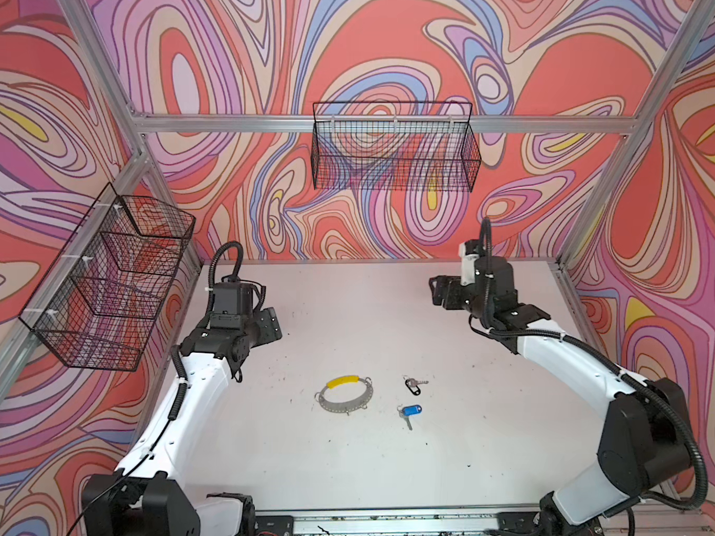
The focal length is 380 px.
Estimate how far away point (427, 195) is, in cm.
112.1
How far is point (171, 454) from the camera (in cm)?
42.8
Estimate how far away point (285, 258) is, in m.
1.28
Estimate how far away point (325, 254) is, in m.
1.27
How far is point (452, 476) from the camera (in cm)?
82.2
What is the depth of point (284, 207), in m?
1.14
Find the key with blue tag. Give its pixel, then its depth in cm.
(415, 409), 91.7 cm
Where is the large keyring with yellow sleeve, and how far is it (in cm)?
(347, 407), 91.7 cm
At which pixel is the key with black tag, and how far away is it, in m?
(412, 383), 0.962 m
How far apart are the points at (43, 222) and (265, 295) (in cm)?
40.5
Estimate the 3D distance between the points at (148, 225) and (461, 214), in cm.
87.3
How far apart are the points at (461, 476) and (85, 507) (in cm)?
67.3
